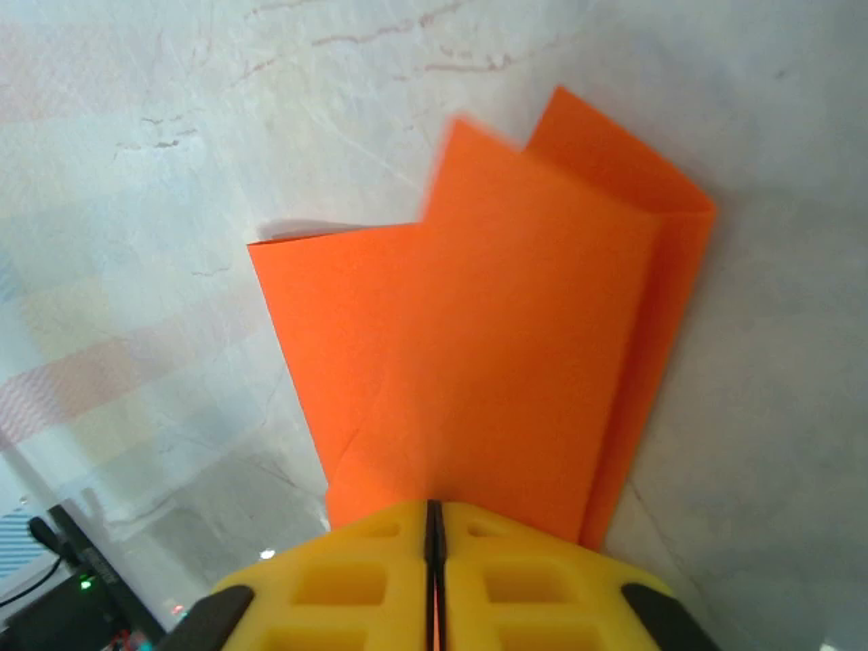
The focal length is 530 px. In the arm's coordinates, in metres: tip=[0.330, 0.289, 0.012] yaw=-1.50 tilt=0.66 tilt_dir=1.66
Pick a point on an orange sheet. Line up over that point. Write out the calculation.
Orange sheet: pixel (478, 351)
Going straight down, the gripper lands at: (443, 520)
Error right in the picture ≈ 0.008 m
Error up in the picture ≈ 0.040 m
Picture right, in the arm's axes = (cos(yaw), sin(yaw)) = (cos(-1.50), sin(-1.50)) = (0.071, -0.997)
Picture up, in the arm's axes = (-sin(yaw), cos(yaw)) = (0.997, 0.071)
Move = error right × picture right + error up × picture up = 0.008 × (0.071, -0.997) + 0.040 × (0.997, 0.071) = (0.040, -0.005) m
New position = tip + move = (0.330, 0.289) + (0.040, -0.005) = (0.370, 0.284) m
Length of the move = √(0.040² + (-0.005)²) = 0.040 m
Lined up before the move (within 0.02 m)? 0.040 ≥ 0.02, so no
